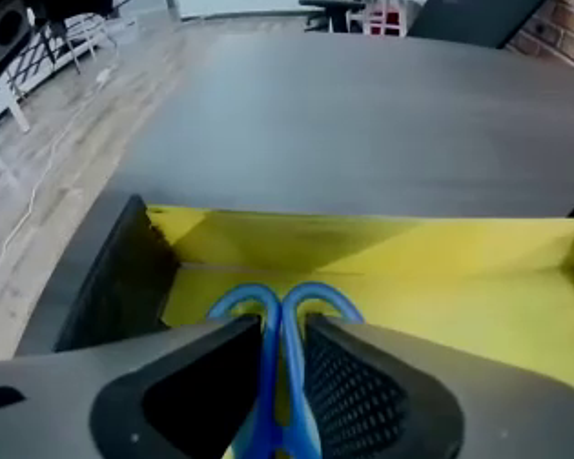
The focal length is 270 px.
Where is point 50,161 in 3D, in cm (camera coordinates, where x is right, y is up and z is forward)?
(-155.6, 38.8, 143.7)

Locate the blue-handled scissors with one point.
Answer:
(292, 432)

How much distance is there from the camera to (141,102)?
178.8 cm

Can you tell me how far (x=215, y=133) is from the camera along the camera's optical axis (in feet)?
0.721

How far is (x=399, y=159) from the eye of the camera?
194mm

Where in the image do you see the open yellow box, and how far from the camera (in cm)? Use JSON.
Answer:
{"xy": [481, 297], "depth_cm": 11.9}

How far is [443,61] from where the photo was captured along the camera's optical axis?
324 mm

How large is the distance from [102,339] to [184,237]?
0.053 metres

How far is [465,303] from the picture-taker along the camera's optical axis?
11.9cm

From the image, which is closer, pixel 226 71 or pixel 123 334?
pixel 123 334

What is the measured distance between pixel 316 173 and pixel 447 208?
0.298 ft

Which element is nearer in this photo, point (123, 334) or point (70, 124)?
point (123, 334)

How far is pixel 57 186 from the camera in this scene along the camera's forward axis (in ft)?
4.242

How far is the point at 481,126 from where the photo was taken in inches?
8.71

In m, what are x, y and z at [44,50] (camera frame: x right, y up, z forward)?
(-2.912, 1.993, 2.178)

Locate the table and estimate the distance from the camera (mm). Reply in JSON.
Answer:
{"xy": [392, 133], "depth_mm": 214}

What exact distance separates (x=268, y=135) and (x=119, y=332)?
174 millimetres

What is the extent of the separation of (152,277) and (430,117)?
259 millimetres

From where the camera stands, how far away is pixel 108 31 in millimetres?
2769
